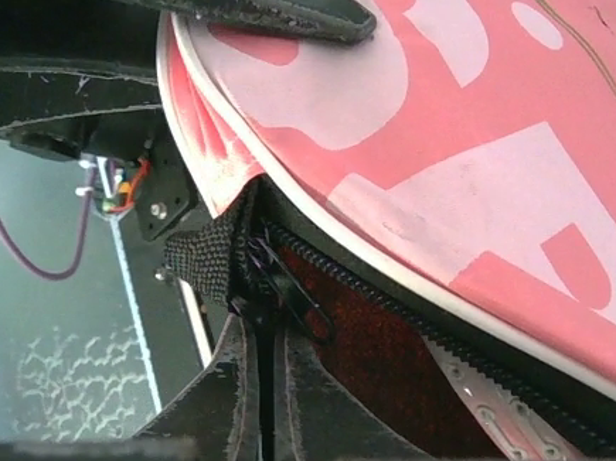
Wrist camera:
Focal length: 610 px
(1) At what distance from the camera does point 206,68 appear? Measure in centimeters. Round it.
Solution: 13 cm.
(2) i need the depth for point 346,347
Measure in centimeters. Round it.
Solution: 13 cm.
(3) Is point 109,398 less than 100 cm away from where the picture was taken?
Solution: Yes.
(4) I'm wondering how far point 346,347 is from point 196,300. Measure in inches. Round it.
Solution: 14 in.
